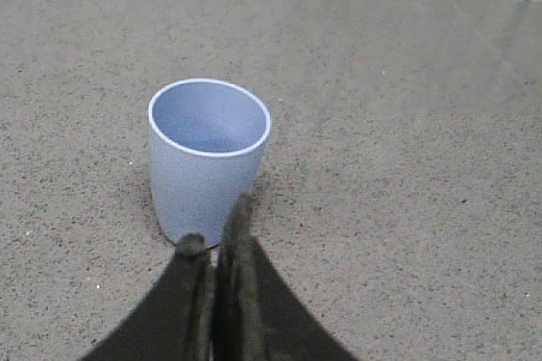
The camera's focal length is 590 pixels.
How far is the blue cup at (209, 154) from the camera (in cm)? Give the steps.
Actual size: about 11.5 cm
Endpoints: (209, 79), (209, 246)
Size in pixels = 246 - 79 = 167 px
Depth = focal length * actual size / size in pixels = 590 * 11.5 / 167 = 40.6 cm
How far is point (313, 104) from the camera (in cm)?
57.6
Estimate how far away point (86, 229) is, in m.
0.424
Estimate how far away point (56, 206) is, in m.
0.437
